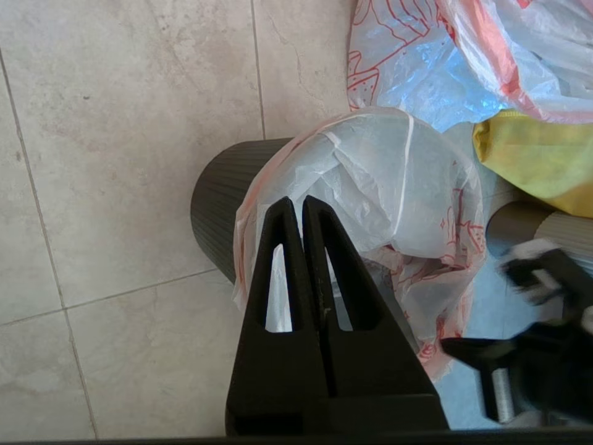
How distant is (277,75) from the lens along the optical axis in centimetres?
58.3

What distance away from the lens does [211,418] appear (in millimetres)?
631

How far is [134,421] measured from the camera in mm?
567

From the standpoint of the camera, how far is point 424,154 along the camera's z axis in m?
0.362

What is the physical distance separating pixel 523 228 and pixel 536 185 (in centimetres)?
10.2

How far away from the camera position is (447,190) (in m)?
0.376

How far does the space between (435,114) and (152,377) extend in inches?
23.04

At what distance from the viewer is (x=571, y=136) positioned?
0.712m

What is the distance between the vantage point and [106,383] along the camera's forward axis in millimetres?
536

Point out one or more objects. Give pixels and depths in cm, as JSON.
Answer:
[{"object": "ribbed black bin", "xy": [216, 217], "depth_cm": 46.7}, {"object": "yellow tote", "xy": [569, 161], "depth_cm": 72.2}]

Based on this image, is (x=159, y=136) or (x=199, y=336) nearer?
(x=159, y=136)

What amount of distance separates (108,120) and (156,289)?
23.2 cm

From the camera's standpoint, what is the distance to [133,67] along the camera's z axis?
19.24 inches

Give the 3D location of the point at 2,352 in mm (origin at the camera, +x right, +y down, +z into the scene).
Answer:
(-364, 161, 465)

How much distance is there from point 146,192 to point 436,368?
39.9 centimetres

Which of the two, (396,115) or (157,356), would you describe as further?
(157,356)

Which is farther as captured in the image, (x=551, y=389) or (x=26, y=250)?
(x=26, y=250)

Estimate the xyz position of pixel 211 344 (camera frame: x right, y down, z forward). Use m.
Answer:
(-0.132, 0.187, 0.607)
